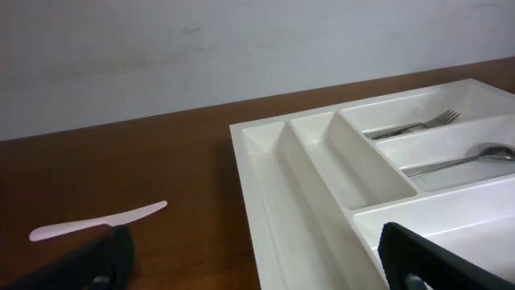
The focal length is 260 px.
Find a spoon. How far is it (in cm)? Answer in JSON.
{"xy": [500, 152], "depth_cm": 34.7}
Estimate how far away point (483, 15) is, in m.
0.59
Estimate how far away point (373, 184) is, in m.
0.33
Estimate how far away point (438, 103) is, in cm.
44.8
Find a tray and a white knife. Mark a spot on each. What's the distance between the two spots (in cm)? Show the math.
Tray: pixel (327, 188), depth ≈ 27.7 cm
White knife: pixel (47, 232), depth ≈ 33.7 cm
Difference in the image plane ≈ 35.6 cm
Depth difference = 33.7 - 27.7 = 6.0 cm
Straight-line distance = √(difference in the image plane² + depth difference²) = √(35.6² + 6.0²) = 36.1 cm
